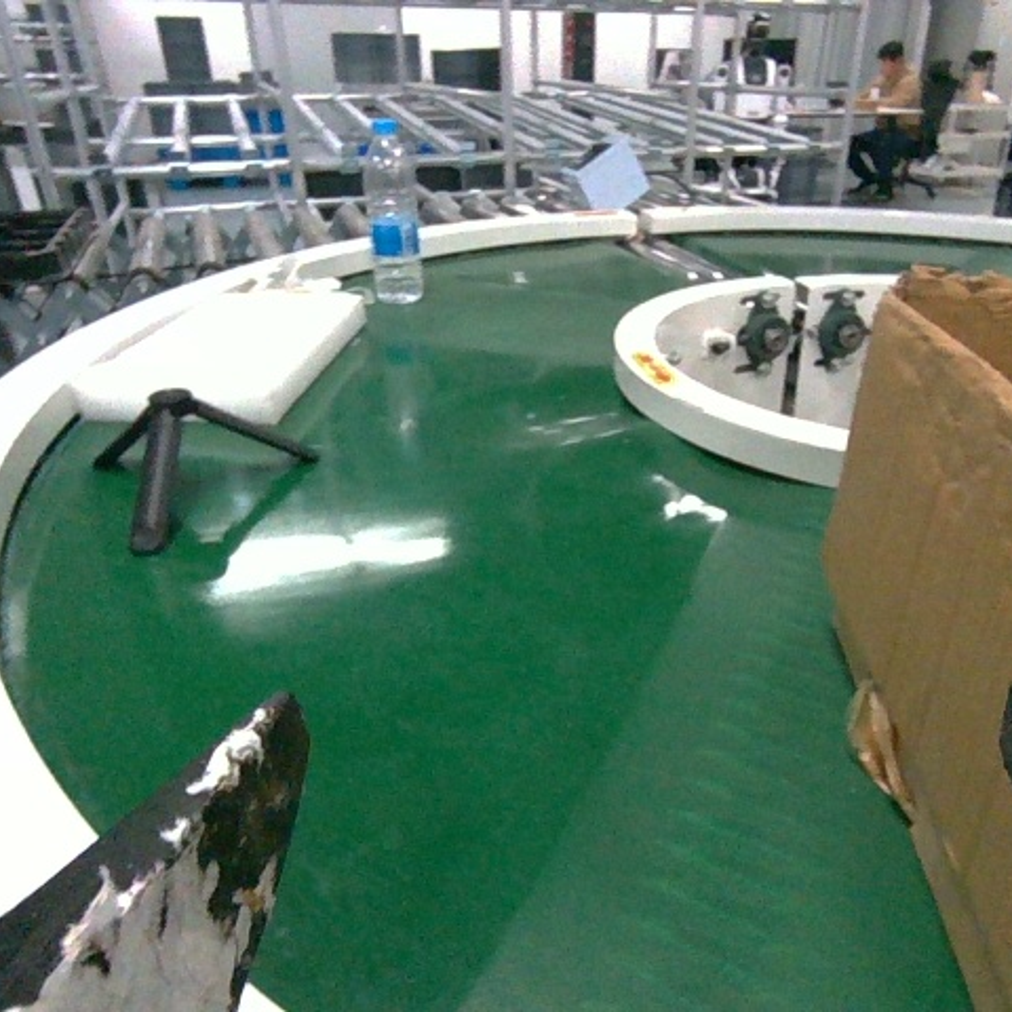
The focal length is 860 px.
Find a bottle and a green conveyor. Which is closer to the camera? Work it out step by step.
Bottle: pixel (388, 169), depth ≈ 101.1 cm
Green conveyor: pixel (542, 620), depth ≈ 50.1 cm
Depths: 50.1 < 101.1
Closer: green conveyor
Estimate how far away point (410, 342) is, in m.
0.961
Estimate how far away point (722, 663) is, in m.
0.466
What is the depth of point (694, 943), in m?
0.320
